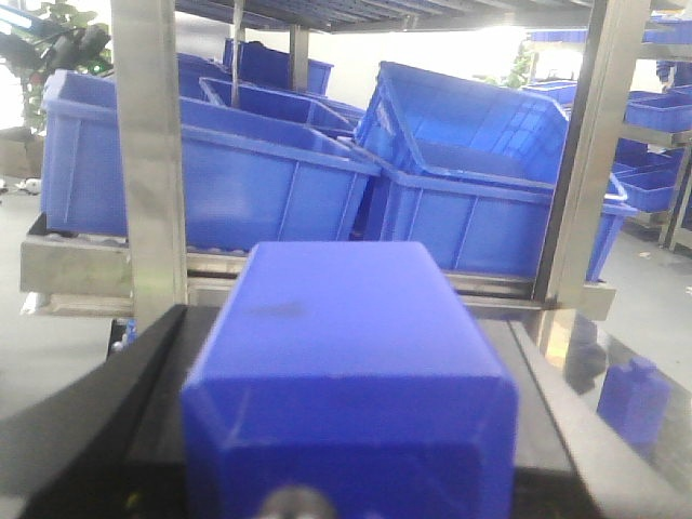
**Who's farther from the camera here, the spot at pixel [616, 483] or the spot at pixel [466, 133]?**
the spot at pixel [466, 133]

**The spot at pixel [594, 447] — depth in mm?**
78 mm

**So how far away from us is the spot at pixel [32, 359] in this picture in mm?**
1803 mm

